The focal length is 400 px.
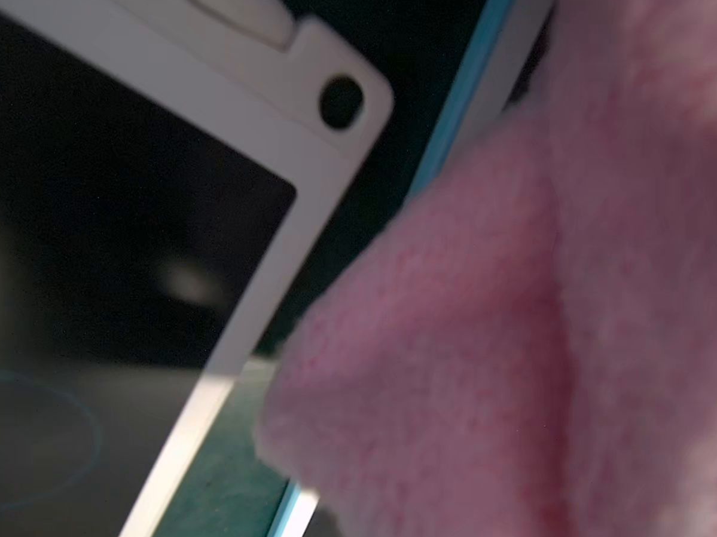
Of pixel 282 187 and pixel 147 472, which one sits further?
pixel 147 472

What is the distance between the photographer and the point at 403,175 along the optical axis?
0.272 ft

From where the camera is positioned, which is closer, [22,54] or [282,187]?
[22,54]

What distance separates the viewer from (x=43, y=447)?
80 mm

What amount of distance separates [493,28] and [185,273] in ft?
0.223

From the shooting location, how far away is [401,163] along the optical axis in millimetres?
81

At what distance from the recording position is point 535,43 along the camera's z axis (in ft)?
0.256

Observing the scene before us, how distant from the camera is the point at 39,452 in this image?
8.0cm

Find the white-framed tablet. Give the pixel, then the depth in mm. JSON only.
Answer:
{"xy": [72, 177], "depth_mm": 59}

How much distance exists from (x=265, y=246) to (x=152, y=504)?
7.2 centimetres

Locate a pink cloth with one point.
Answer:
(599, 333)

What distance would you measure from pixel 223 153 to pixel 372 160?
0.027 meters

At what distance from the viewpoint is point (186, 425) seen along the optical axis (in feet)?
0.302

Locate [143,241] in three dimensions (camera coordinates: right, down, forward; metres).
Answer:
(-0.034, -0.004, 0.067)

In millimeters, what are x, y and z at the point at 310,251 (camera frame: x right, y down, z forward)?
(-9, -3, 82)

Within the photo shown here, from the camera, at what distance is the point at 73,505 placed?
0.090 metres

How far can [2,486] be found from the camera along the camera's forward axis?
0.263 feet

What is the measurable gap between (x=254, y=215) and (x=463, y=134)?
0.043 metres
